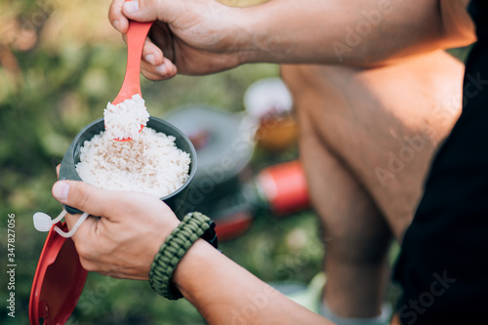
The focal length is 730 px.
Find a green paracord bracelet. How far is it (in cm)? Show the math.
Position in the image: (176, 253)
Edges: (155, 291), (197, 212)
Apparent span = √((197 − 155)² + (291 − 212)²) = 89 px
True span ≈ 7.4 cm
Depth = focal length × true span ÷ apparent span = 730 × 7.4 ÷ 89 = 60.7 cm
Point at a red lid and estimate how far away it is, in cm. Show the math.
Position in the image: (57, 280)
Edges: (49, 324), (64, 223)
Apparent span = √((64 − 49)² + (324 − 223)²) = 102 px
True span ≈ 9.3 cm
Depth = focal length × true span ÷ apparent span = 730 × 9.3 ÷ 102 = 66.6 cm
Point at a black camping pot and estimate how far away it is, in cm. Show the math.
Position in the image: (152, 124)
Edges: (64, 153), (195, 164)
Apparent span = √((195 − 64)² + (164 − 153)²) = 131 px
True span ≈ 11.6 cm
Depth = focal length × true span ÷ apparent span = 730 × 11.6 ÷ 131 = 64.6 cm
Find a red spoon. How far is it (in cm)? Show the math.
Position in the image: (133, 63)
Edges: (121, 141), (139, 21)
Apparent span = √((139 − 121)² + (141 − 21)²) = 121 px
True span ≈ 11.7 cm
Depth = focal length × true span ÷ apparent span = 730 × 11.7 ÷ 121 = 70.6 cm
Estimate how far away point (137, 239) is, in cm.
61.2
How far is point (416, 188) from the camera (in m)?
0.719
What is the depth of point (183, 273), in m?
0.609
